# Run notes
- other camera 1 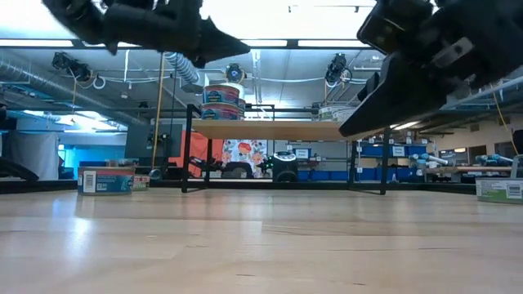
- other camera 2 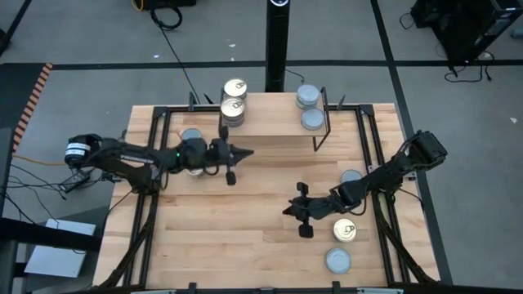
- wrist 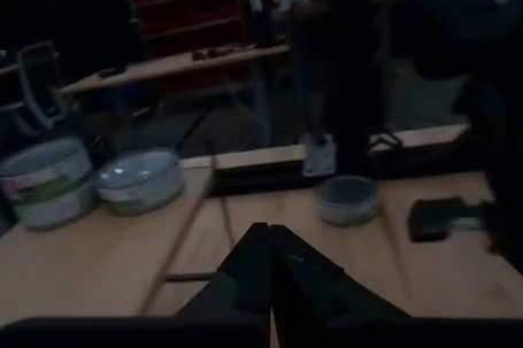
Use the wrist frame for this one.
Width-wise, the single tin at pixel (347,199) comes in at 8 cm.
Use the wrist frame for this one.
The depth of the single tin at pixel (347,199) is 51 cm.
